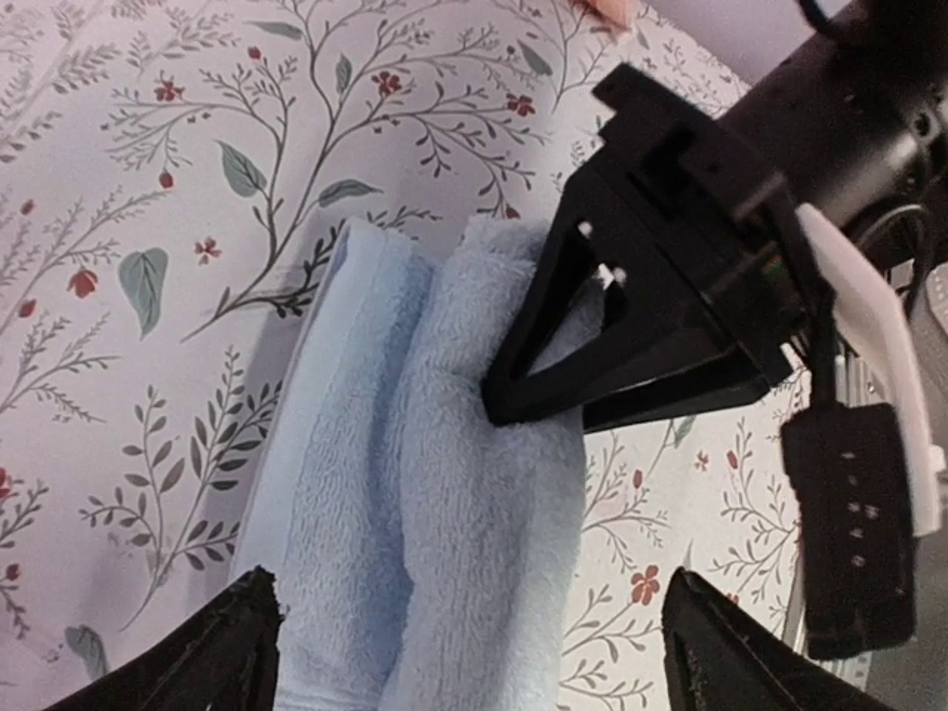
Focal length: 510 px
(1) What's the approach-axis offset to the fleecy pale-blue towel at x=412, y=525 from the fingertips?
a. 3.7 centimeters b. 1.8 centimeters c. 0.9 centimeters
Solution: a
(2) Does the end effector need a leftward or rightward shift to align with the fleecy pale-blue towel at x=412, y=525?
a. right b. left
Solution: b
